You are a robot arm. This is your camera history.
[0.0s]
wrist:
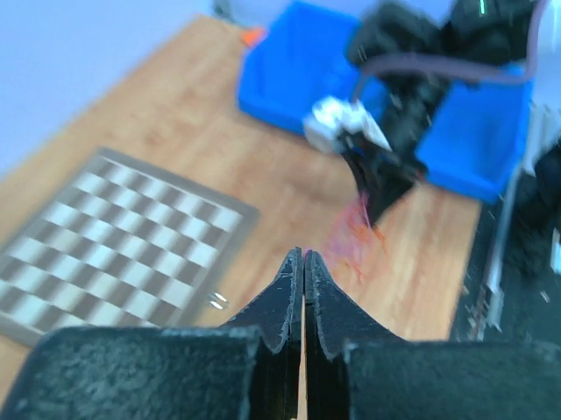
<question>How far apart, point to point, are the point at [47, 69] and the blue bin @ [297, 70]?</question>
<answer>0.437 m</answer>
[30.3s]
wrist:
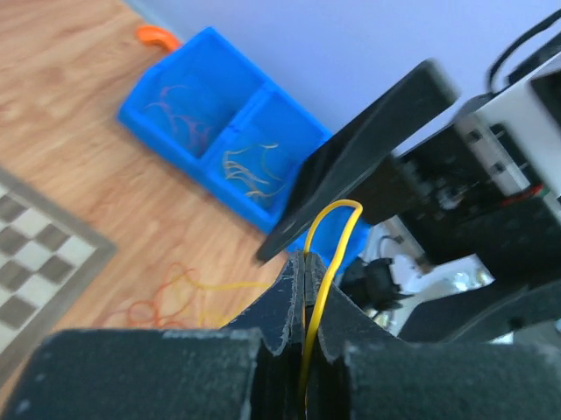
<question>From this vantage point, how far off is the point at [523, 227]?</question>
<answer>0.177 m</answer>
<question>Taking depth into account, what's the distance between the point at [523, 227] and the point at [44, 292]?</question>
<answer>0.500 m</answer>
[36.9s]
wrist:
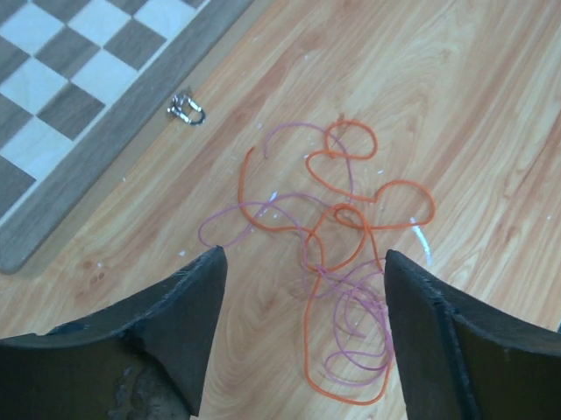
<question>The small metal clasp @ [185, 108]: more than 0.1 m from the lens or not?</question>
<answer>Yes</answer>
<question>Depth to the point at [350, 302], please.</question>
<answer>0.244 m</answer>
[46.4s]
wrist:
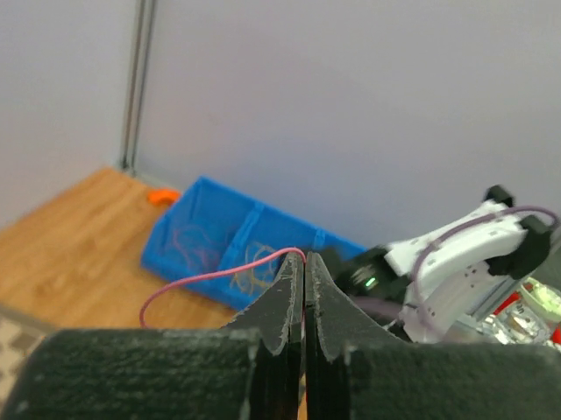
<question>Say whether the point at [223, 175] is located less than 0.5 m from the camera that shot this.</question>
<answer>No</answer>
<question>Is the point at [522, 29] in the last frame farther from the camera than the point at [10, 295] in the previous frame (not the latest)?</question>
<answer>Yes</answer>
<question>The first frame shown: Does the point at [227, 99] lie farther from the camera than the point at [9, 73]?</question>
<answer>Yes</answer>
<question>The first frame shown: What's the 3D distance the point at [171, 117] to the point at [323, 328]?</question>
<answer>0.685 m</answer>
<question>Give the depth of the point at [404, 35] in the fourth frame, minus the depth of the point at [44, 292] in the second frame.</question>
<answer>0.252 m</answer>
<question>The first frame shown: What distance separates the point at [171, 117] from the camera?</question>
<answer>0.701 m</answer>
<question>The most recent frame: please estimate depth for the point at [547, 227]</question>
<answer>0.451 m</answer>
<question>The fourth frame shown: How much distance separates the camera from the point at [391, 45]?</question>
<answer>0.732 m</answer>
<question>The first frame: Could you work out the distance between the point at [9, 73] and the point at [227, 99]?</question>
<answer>0.331 m</answer>
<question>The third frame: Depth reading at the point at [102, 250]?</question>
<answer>0.249 m</answer>
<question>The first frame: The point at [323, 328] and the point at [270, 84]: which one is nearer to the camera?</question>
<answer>The point at [323, 328]</answer>
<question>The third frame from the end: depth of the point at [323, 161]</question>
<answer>0.219 m</answer>
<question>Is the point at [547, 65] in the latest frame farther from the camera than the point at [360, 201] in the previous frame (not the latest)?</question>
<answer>Yes</answer>
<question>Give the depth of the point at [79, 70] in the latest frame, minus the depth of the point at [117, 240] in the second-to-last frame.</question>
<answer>0.497 m</answer>
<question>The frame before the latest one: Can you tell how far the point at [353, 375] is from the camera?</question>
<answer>0.233 m</answer>
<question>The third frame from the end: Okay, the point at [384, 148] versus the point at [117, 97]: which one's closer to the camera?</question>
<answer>The point at [384, 148]</answer>
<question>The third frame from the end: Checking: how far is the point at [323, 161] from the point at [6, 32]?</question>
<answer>0.640 m</answer>
